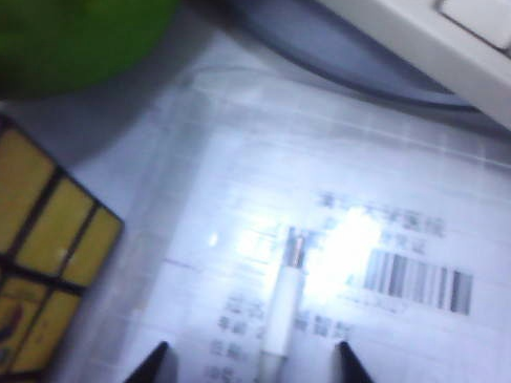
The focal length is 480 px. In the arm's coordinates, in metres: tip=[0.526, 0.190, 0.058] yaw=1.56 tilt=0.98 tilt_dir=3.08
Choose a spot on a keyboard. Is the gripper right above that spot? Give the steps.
Keyboard: at (506, 4)
Going straight down, the gripper lands at: (254, 351)
Offset right in the image ≈ 0.052 m
Offset up in the image ≈ 0.073 m
Image right, in the arm's axes = (cos(yaw), sin(yaw)) = (cos(1.56), sin(1.56)) = (0.011, 1.000)
Image up, in the arm's axes = (-sin(yaw), cos(yaw)) = (-1.000, 0.011)
Move = offset right · image right + offset up · image up = 0.052 · (0.011, 1.000) + 0.073 · (-1.000, 0.011) = (-0.072, 0.053) m
Goal = tip + move = (0.526, 0.190) + (-0.072, 0.053) = (0.454, 0.243) m
Length of the move = √((-0.072)² + 0.053²) = 0.089 m
Lined up (within 0.02 m)? 0.089 ≥ 0.02, so no
